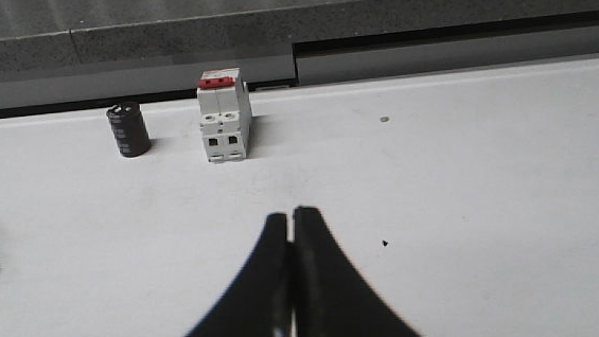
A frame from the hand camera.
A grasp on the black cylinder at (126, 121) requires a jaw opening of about 2.9 cm.
